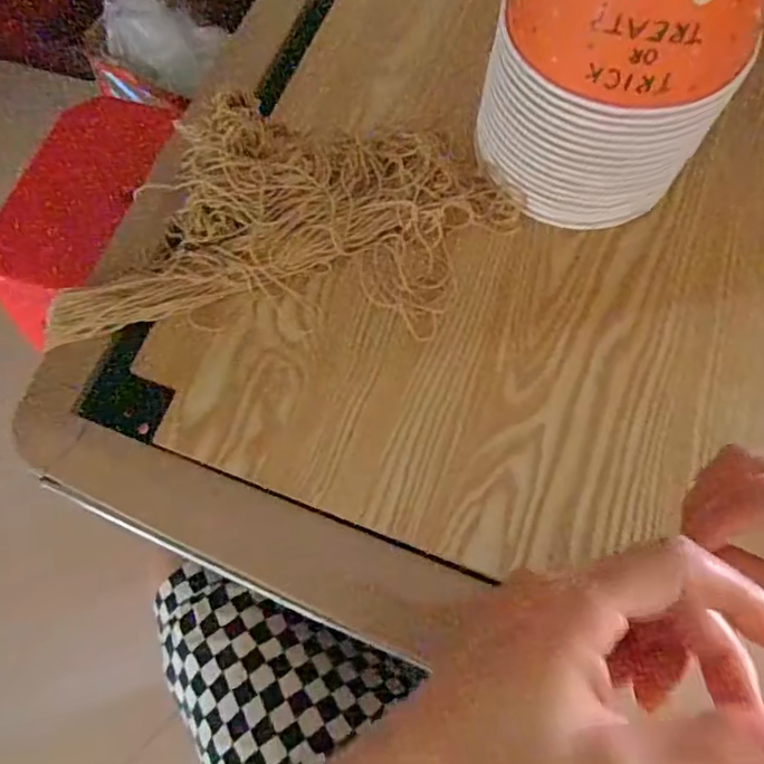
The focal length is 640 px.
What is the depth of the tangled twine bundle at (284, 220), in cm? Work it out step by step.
Edges: (48, 347), (518, 211)
Actual size ~ 39.2 cm
Size in the image = sqrt((518 - 48)**2 + (347 - 211)**2) = 489 px
Distance from the camera = focal length * actual size / size in the image = 640 * 39.2 / 489 = 51.3 cm
